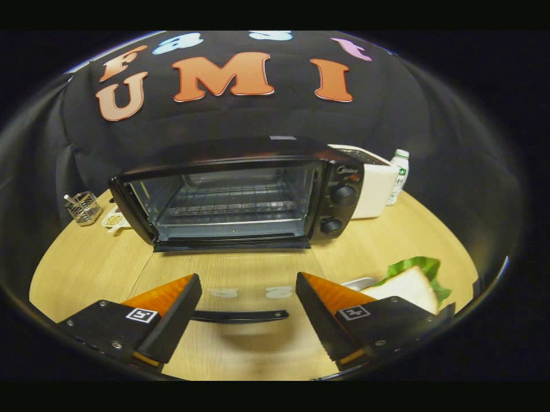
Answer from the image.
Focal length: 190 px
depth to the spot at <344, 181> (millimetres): 248
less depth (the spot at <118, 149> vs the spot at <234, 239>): spot at <234, 239>
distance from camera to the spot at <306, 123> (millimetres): 649
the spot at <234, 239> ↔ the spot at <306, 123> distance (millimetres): 575
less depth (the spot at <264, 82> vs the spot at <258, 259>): spot at <258, 259>
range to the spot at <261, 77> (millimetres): 517
